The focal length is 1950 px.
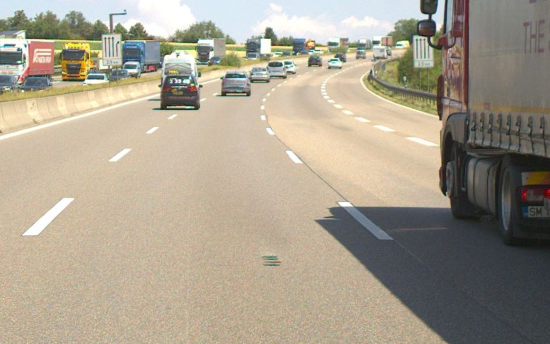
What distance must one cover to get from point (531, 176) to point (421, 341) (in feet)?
23.3

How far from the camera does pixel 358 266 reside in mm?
16695

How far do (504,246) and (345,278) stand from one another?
3.84m

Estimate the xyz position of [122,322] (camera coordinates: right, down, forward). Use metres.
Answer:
(-0.99, 0.97, 12.73)

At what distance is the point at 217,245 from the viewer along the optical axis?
735 inches

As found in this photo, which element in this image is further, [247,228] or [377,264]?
[247,228]

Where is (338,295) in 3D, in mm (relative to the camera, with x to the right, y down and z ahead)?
(463, 895, 14412)

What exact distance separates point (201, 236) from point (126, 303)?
587 centimetres

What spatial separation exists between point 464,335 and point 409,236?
7.75 meters

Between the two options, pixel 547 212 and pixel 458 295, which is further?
pixel 547 212

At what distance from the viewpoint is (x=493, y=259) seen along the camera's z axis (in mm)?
17604

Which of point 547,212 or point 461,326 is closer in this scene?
point 461,326

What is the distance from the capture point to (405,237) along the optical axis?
19.7 metres

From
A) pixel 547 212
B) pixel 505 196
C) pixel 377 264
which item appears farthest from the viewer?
pixel 505 196

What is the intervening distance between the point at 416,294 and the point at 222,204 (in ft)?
33.8

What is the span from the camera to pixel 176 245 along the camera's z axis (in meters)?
18.5

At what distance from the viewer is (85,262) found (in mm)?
16604

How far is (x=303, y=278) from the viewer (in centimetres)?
1578

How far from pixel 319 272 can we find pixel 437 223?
239 inches

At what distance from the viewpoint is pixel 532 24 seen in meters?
18.3

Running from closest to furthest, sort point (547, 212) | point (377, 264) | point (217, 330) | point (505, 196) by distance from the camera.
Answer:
point (217, 330) → point (377, 264) → point (547, 212) → point (505, 196)

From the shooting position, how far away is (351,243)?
19.1 metres

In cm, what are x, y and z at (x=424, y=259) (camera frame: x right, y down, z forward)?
(133, 77, 1747)
